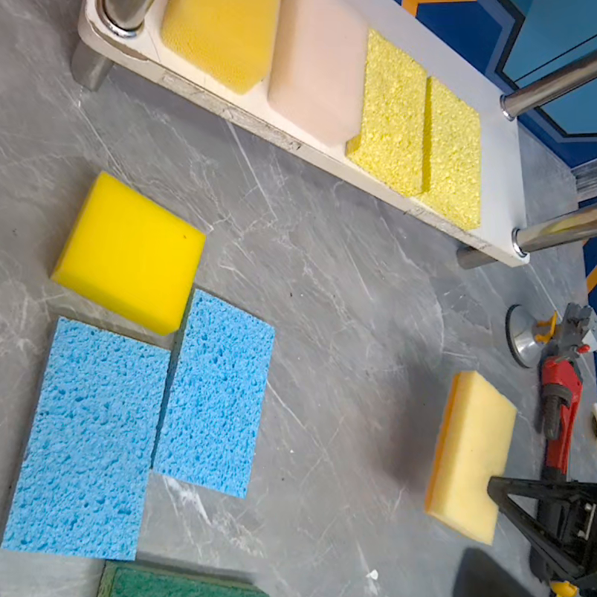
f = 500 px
**Reading across the image the way English is read, which one comes later, the yellow foam sponge @ column 128, row 261 or the bright yellow sponge @ column 450, row 122?**
the bright yellow sponge

**To tow the bright yellow sponge @ column 450, row 122 closer to the centre of the photo, which side of it should the rope be tied to, left or right?**
left

**Reading the picture upward from its lower edge, which comes last, the bright yellow sponge @ column 450, row 122 or the yellow foam sponge @ column 128, row 261?**
the bright yellow sponge

**If a cord tied at the lens exactly reached the yellow foam sponge @ column 128, row 261, would it be too short for the bright yellow sponge @ column 450, row 122?**
yes

